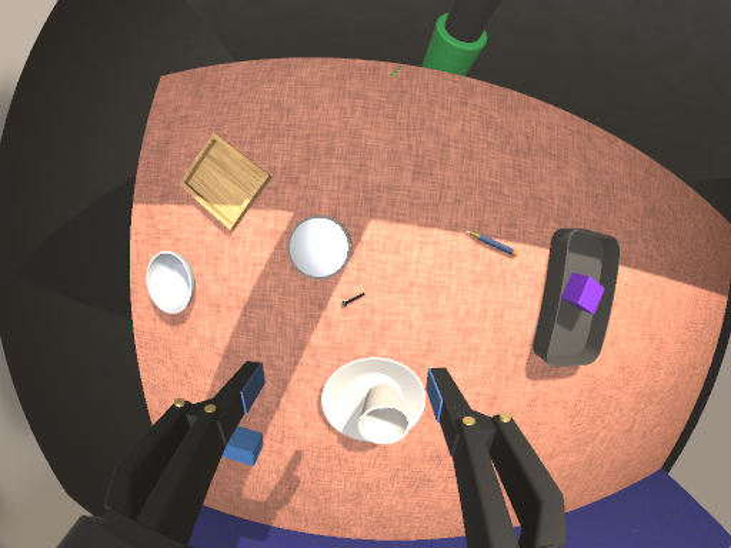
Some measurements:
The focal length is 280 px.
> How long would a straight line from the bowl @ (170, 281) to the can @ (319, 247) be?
approximately 278 mm
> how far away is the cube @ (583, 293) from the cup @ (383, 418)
approximately 372 mm
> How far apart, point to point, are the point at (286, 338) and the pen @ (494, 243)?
approximately 346 mm
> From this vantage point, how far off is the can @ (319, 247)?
approximately 365 mm
